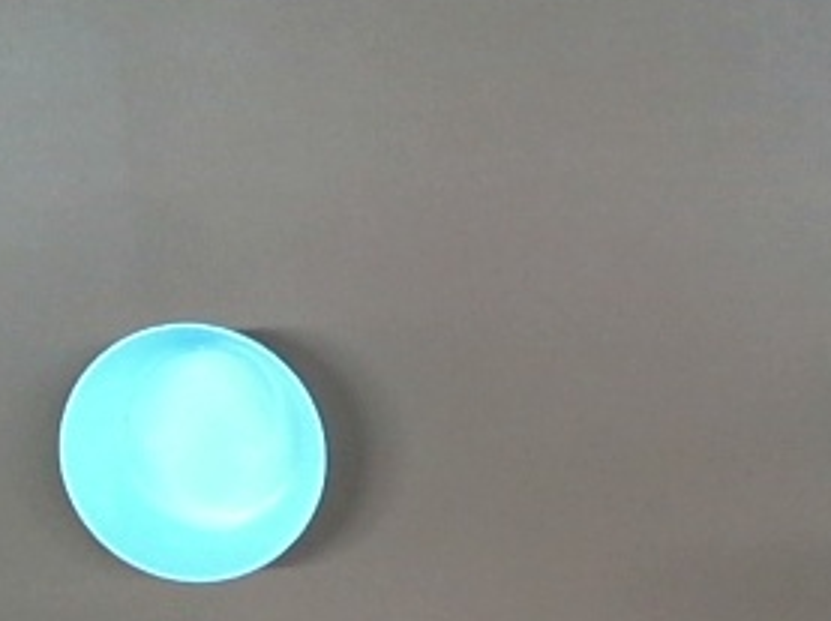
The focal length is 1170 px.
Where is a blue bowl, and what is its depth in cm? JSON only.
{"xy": [190, 433], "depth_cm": 56.0}
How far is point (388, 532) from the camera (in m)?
0.568
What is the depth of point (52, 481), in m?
0.566
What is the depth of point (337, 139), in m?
0.534
